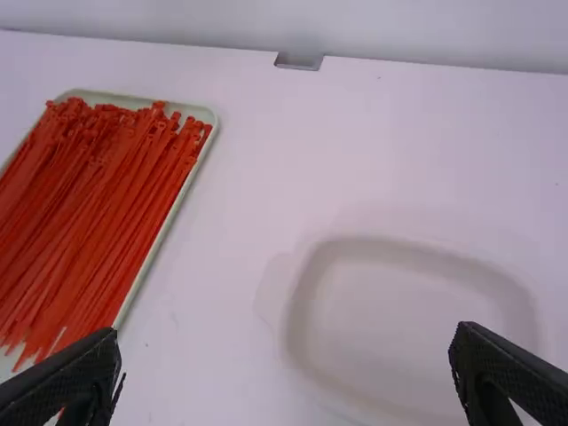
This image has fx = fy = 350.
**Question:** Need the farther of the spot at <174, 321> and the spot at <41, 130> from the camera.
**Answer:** spot at <41, 130>

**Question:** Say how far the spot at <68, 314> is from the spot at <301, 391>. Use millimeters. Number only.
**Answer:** 238

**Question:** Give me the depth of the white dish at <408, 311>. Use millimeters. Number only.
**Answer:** 301

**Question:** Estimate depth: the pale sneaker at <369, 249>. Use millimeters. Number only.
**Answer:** Not found

